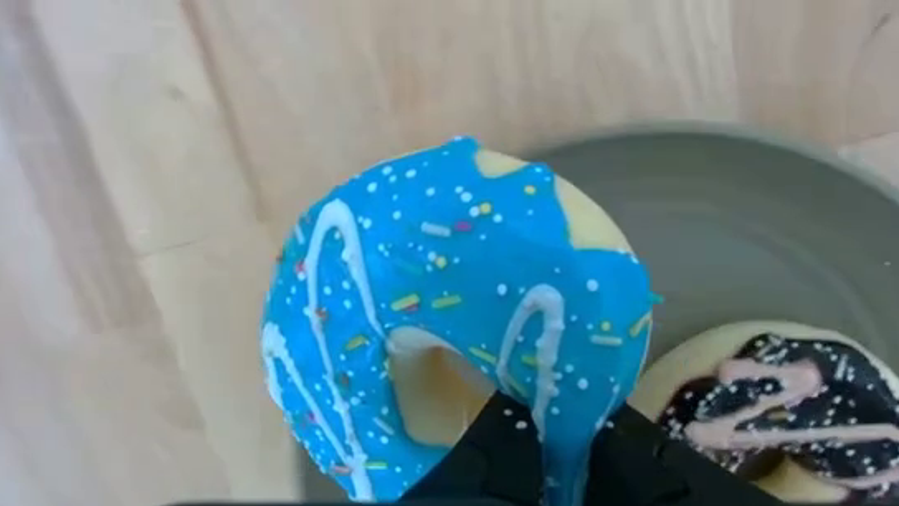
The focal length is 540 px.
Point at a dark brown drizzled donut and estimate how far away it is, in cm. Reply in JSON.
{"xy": [848, 430], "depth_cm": 12.6}
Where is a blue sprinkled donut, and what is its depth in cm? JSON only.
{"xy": [448, 257], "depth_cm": 8.6}
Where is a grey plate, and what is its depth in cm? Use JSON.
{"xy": [775, 237], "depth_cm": 14.6}
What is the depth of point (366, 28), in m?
0.141
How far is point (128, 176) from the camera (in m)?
0.156
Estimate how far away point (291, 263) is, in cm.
9.9
